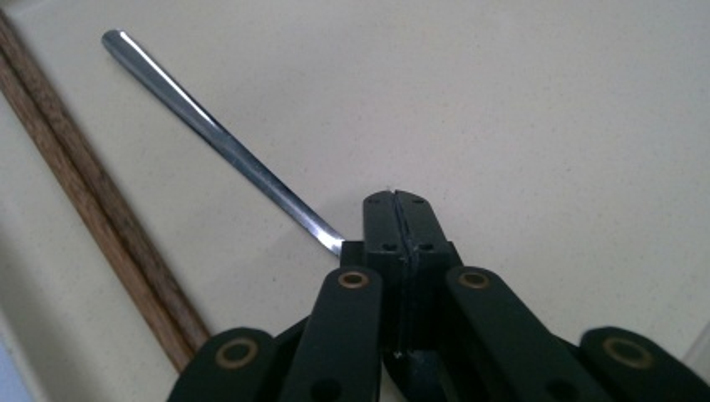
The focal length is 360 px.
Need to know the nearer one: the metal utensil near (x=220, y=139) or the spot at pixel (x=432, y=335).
the spot at pixel (x=432, y=335)

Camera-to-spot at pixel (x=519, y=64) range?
about 142 mm

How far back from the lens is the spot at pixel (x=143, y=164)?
about 125 mm

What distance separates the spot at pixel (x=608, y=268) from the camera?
about 117 mm

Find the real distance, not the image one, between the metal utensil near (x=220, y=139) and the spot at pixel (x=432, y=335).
about 95 mm

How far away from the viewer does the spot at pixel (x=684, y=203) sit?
about 125 mm

